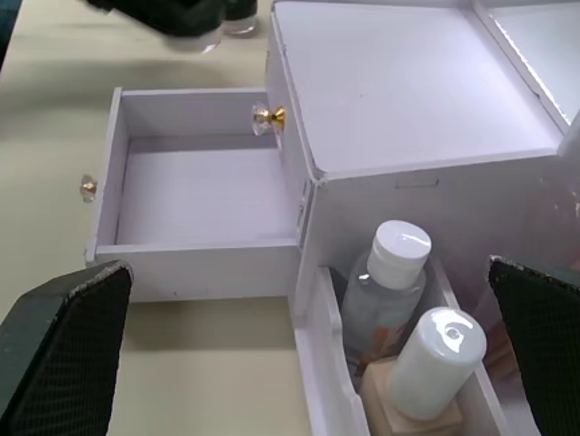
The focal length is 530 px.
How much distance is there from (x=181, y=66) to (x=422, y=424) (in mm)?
373

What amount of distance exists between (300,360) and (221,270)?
6.5 centimetres

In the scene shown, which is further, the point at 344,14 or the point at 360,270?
the point at 344,14

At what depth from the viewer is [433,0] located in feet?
1.11

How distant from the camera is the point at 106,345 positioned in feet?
0.28

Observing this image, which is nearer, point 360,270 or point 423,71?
point 360,270

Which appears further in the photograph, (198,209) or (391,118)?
(198,209)

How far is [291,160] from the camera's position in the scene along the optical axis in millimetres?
280

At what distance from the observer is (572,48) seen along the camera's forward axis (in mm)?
309

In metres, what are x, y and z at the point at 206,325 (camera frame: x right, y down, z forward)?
(-0.049, 0.062, 0.305)

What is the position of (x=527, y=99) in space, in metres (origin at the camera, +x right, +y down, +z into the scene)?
(0.120, -0.060, 0.273)

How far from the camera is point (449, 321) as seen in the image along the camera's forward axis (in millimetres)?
185

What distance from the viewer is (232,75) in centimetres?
46.8

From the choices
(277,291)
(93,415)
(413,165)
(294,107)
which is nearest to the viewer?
(93,415)

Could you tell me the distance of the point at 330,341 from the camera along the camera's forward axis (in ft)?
0.80

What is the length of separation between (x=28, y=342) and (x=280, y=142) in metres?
0.25

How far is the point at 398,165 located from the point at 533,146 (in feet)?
0.22

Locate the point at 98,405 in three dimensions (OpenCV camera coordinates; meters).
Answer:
(-0.030, 0.029, 0.080)

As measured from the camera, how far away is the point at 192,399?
27.5 cm

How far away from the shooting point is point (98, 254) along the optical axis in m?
0.27

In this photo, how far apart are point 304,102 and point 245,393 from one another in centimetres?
15.5

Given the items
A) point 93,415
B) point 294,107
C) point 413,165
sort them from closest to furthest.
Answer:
1. point 93,415
2. point 413,165
3. point 294,107

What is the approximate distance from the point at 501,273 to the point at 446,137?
16.5 cm
